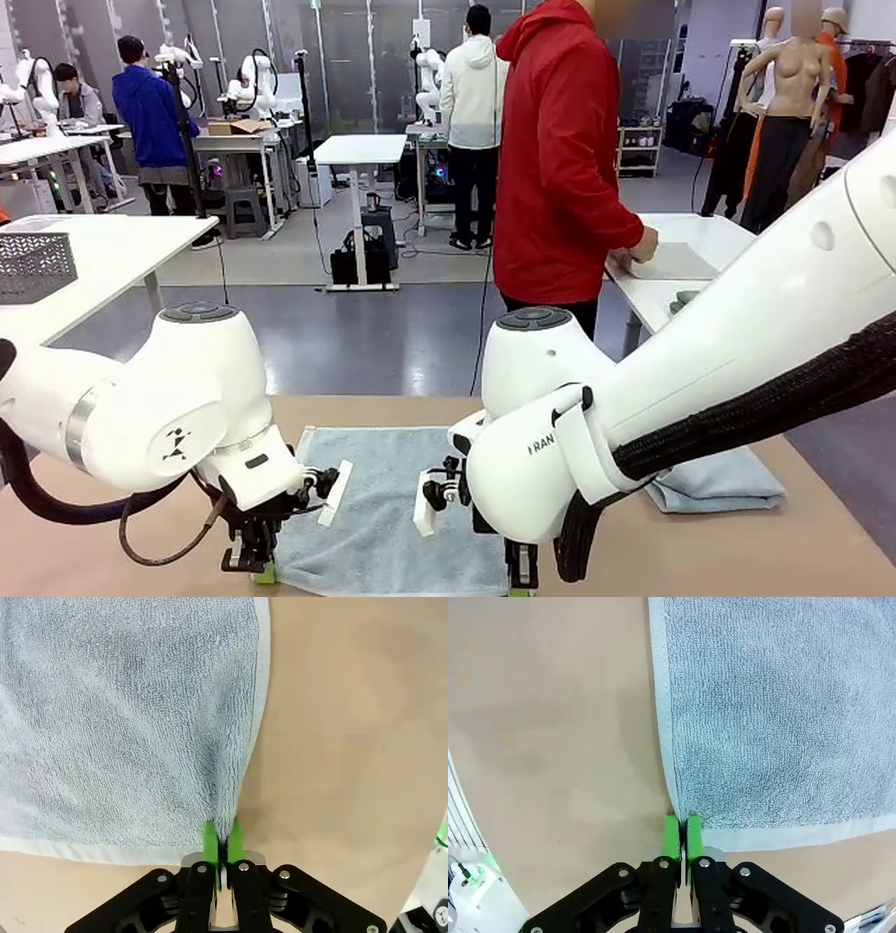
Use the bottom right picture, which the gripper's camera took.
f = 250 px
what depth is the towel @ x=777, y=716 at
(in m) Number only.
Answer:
0.127
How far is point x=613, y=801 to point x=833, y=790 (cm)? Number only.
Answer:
14.5
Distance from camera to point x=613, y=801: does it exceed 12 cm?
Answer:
yes
